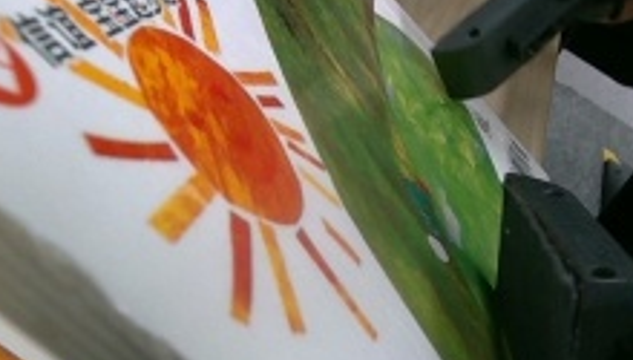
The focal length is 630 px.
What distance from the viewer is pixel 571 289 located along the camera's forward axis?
0.073 metres

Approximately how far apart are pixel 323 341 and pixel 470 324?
3.6 centimetres

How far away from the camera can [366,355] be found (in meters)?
0.069

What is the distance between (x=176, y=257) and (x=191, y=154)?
14mm

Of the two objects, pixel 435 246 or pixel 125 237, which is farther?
pixel 435 246

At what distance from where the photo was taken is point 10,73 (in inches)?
2.09

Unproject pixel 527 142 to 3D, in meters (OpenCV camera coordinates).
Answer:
(0.088, -0.016, 0.255)

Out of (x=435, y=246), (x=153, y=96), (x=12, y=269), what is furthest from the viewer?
(x=435, y=246)

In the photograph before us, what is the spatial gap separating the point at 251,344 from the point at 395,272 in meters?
0.032

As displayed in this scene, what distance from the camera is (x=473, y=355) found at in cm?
8.7

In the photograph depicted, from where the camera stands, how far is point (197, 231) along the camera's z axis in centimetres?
5.9

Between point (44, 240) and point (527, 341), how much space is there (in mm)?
67

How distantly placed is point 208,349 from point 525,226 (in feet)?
0.176

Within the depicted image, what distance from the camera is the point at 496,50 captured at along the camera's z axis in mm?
159

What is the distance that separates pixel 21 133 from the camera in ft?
0.165

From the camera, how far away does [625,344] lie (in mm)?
72

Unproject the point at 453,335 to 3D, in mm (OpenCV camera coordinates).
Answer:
(19, 22, 86)

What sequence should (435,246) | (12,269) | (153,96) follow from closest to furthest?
(12,269) → (153,96) → (435,246)

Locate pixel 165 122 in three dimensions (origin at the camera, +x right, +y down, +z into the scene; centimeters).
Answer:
(-1.5, -0.6, 6.5)

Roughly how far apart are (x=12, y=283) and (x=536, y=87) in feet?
0.882

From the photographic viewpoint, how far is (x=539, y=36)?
162 mm

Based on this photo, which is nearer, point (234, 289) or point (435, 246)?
point (234, 289)

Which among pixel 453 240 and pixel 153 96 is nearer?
pixel 153 96
